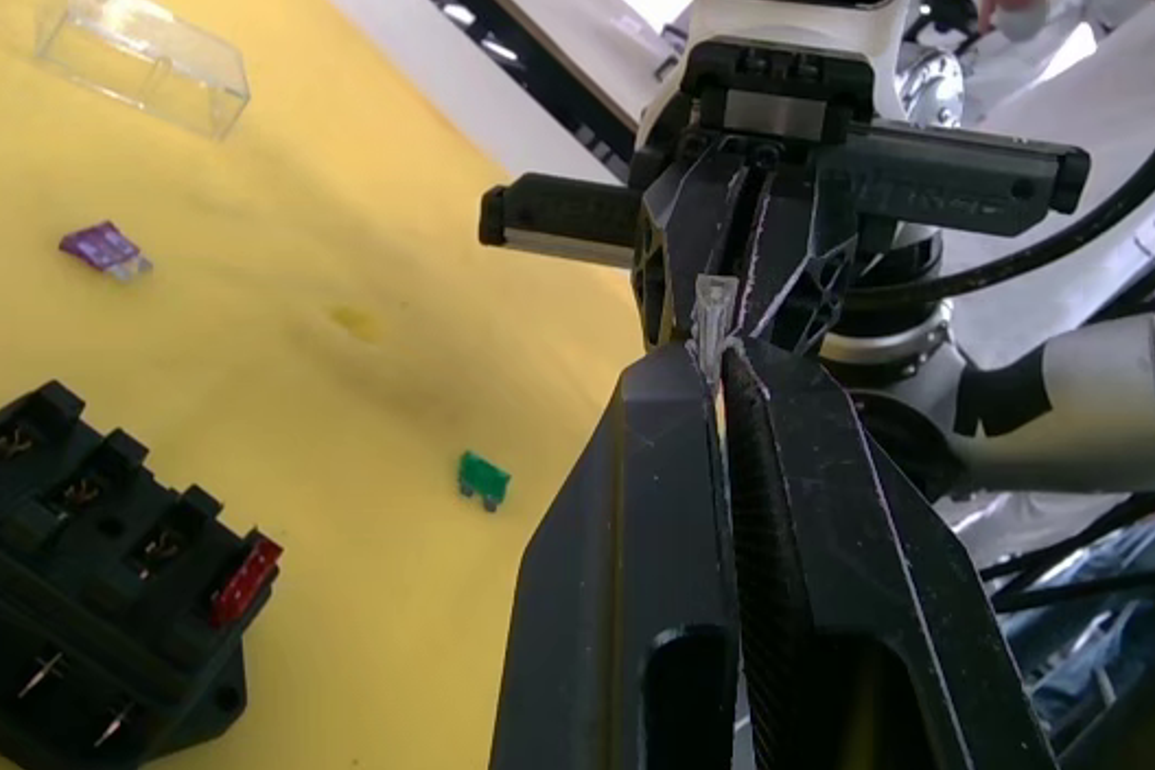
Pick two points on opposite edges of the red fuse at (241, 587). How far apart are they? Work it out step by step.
Actual size ≈ 1.8 cm
Endpoints: (217, 624), (272, 543)
Size in pixels = sqrt((272 - 217)^2 + (624 - 543)^2) = 98 px
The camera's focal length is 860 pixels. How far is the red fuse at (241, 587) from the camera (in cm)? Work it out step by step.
Distance = focal length * actual size / size in pixels = 860 * 1.8 / 98 = 15.8 cm
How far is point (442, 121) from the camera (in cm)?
51.9
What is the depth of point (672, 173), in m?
0.166
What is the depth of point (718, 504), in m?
0.066
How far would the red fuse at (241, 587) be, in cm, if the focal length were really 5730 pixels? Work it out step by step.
Distance = focal length * actual size / size in pixels = 5730 * 1.8 / 98 = 105.2 cm
